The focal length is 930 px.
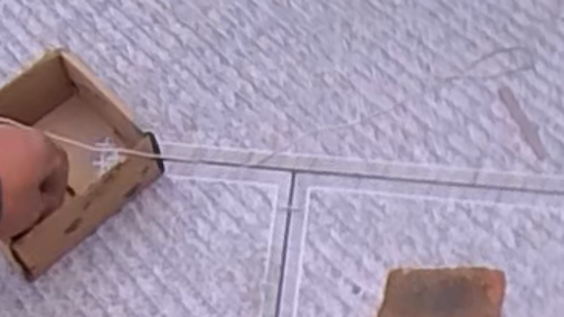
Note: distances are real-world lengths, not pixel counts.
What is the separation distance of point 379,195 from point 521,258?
113 mm

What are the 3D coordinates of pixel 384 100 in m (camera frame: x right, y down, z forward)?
(0.084, -0.048, 0.768)

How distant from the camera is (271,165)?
0.739 metres

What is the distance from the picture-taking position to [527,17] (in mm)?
803

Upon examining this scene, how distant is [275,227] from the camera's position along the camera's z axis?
0.716 m

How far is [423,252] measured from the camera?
704 millimetres

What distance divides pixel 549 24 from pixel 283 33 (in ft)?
0.742

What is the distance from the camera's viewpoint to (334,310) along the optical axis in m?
0.685

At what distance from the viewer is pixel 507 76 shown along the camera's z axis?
2.535 feet

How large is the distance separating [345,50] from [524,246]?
218 mm

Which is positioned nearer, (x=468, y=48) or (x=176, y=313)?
(x=176, y=313)

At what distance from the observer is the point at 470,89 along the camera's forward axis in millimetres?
768

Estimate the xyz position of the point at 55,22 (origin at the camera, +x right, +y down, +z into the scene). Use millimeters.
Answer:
(-202, -121, 809)

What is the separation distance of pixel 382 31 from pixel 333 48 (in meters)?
0.046

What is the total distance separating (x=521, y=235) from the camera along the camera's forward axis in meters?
0.708

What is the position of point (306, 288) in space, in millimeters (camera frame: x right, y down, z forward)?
(18, 95, 693)

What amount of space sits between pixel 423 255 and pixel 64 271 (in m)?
0.269

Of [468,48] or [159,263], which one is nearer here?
[159,263]

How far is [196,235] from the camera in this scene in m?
0.714

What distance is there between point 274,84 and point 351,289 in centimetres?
18.8
